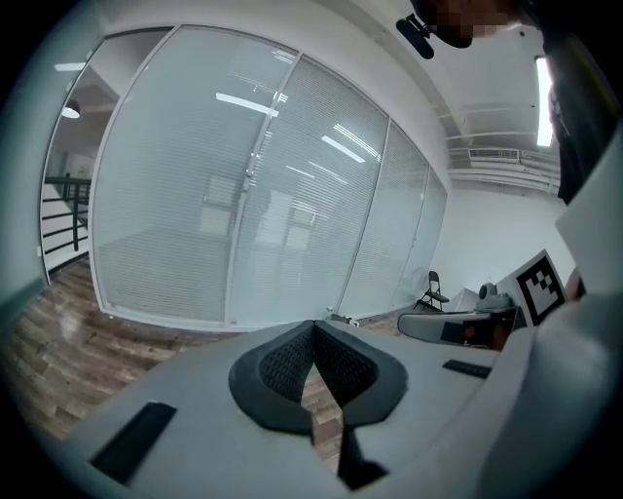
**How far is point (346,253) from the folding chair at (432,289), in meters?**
around 2.548 meters

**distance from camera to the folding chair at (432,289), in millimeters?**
around 2499 millimeters

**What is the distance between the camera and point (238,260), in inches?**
around 38.7 inches

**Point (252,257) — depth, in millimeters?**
around 1030 millimeters

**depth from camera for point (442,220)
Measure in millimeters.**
around 2494 millimeters

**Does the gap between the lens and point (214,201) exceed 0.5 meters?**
yes

